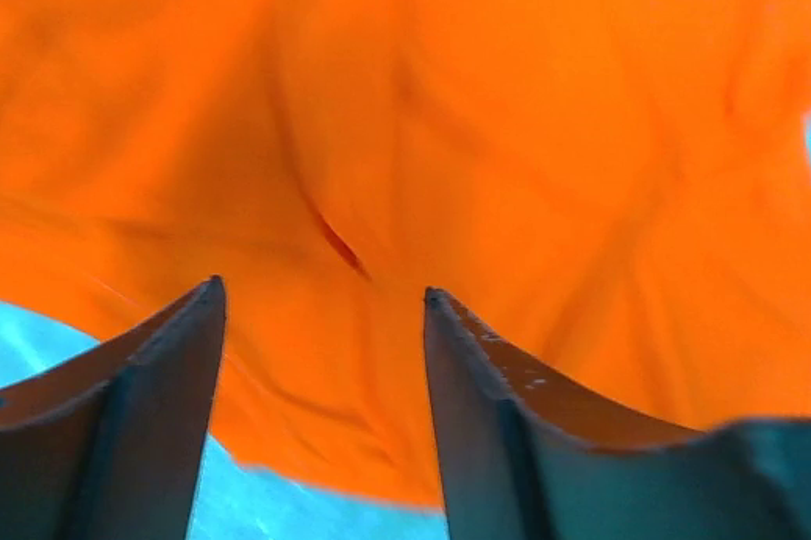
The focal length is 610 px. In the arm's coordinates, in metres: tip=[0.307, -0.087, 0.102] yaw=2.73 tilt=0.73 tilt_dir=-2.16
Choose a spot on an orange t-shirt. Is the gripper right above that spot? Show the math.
Orange t-shirt: at (344, 81)
Where the gripper would land: (296, 233)
Offset right in the image ≈ 0.018 m
Offset up in the image ≈ 0.058 m
Image right, in the arm's axes = (cos(yaw), sin(yaw)) = (cos(2.73), sin(2.73)) = (-0.916, 0.400)
Image up, in the arm's axes = (-sin(yaw), cos(yaw)) = (-0.400, -0.916)
Move = offset right × image right + offset up × image up = 0.018 × (-0.916, 0.400) + 0.058 × (-0.400, -0.916) = (-0.040, -0.046) m
Goal = tip + move = (0.307, -0.087) + (-0.040, -0.046) = (0.267, -0.133) m
Distance to move = √((-0.040)² + (-0.046)²) = 0.061 m
Lined up (within 0.02 m)? 0.061 ≥ 0.02, so no
